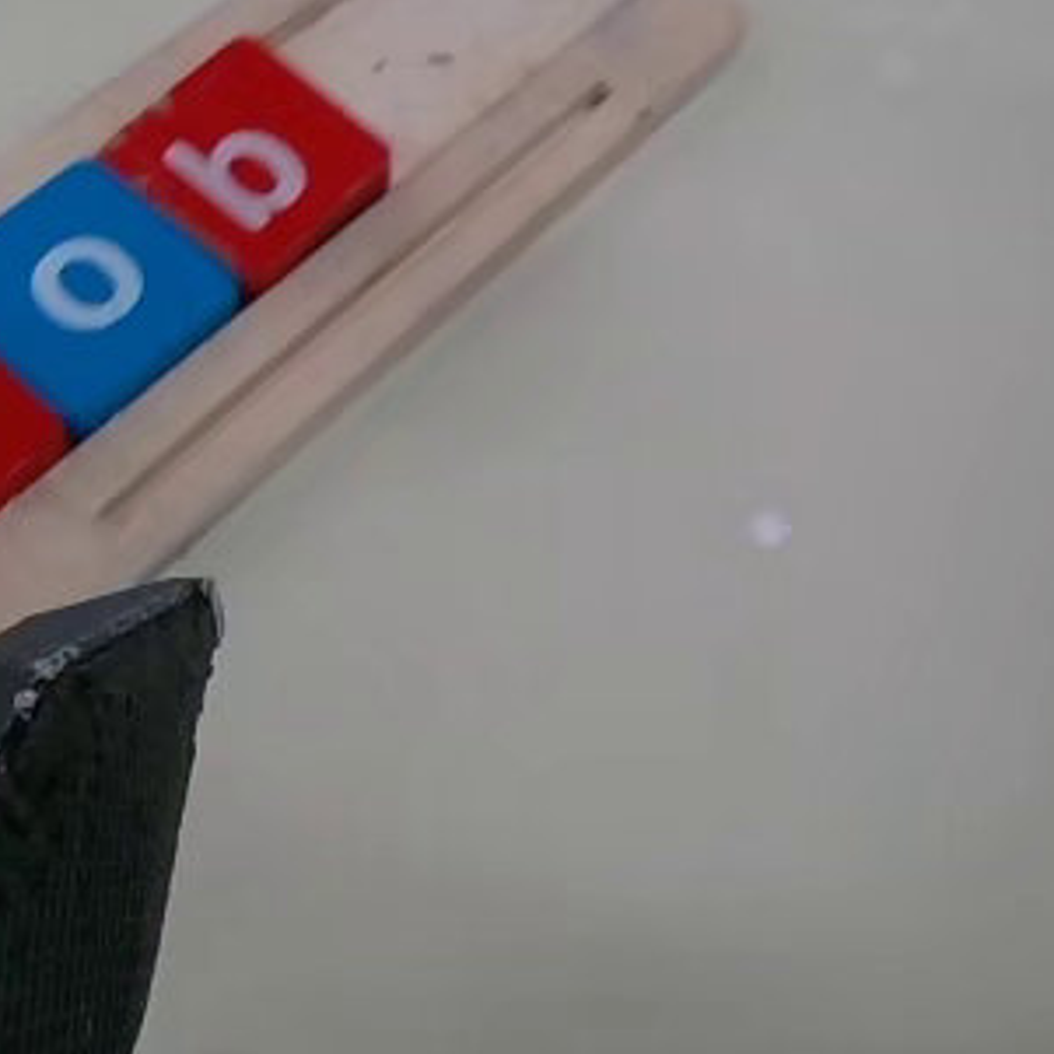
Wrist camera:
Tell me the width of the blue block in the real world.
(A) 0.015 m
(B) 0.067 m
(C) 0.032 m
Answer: (C)
